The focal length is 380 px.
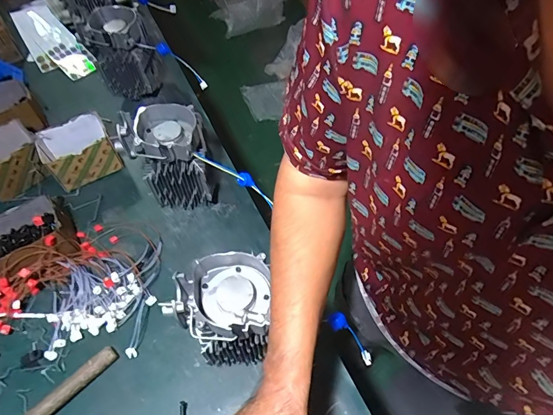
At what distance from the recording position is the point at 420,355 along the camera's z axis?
393mm

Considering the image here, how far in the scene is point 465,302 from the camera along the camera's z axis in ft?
0.955

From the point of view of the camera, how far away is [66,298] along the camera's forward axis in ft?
2.292

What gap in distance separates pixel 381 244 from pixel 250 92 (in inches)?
75.99

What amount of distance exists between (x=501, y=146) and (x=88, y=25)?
94.8cm

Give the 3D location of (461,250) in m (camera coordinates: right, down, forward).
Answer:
(0.123, 0.029, 0.255)

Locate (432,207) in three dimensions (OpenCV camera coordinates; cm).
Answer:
(10.0, 0.0, 24.6)

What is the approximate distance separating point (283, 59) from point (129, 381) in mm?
2015

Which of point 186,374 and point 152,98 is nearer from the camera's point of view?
point 186,374

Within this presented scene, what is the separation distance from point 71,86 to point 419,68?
1.102 metres

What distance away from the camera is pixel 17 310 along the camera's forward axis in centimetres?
69.2

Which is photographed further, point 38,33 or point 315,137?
point 38,33

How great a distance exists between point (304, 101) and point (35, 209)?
639mm

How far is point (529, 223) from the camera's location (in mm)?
204

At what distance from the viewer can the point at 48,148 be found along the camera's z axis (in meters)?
0.861

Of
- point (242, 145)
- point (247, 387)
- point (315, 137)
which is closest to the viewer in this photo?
point (315, 137)

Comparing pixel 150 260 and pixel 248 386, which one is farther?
pixel 150 260

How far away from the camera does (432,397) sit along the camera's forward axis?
3.779 ft

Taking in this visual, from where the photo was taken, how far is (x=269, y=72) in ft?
7.279

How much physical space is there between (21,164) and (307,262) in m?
0.703

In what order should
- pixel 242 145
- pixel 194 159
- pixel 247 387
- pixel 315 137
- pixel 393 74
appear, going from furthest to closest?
1. pixel 242 145
2. pixel 194 159
3. pixel 247 387
4. pixel 315 137
5. pixel 393 74

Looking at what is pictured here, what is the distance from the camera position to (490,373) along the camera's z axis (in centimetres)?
32.4

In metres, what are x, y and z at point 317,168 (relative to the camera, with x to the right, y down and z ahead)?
(0.041, -0.039, 0.382)
